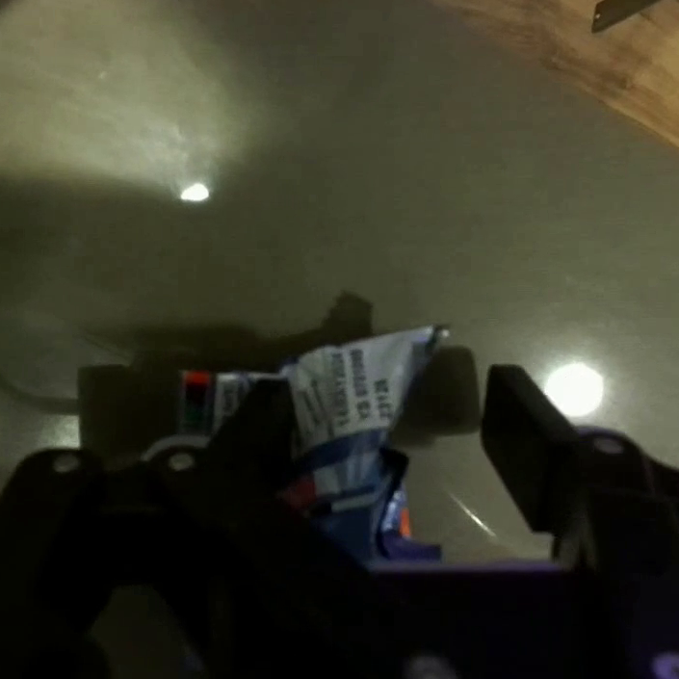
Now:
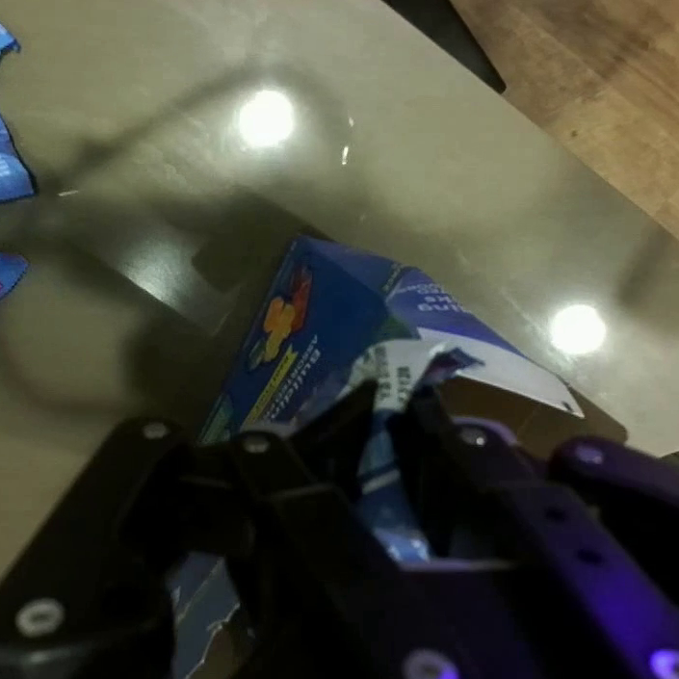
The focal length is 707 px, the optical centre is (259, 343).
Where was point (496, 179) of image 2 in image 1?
out of view
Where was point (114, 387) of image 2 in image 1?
out of view
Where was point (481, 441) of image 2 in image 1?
on the gripper
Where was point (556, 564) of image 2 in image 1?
on the gripper
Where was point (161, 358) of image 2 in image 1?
out of view
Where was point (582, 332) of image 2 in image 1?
out of view
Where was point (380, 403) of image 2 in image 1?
on the gripper
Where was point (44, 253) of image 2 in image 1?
out of view
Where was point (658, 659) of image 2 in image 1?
on the gripper
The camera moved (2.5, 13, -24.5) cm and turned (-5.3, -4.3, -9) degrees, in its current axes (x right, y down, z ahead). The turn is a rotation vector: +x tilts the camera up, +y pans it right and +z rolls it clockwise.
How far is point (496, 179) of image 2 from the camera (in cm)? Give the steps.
Same point in image 1: out of view, so can't triangulate
Depth by eye ~ 42.8 cm
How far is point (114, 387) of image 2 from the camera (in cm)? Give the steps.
Same point in image 1: out of view, so can't triangulate
Depth by eye ~ 44.8 cm
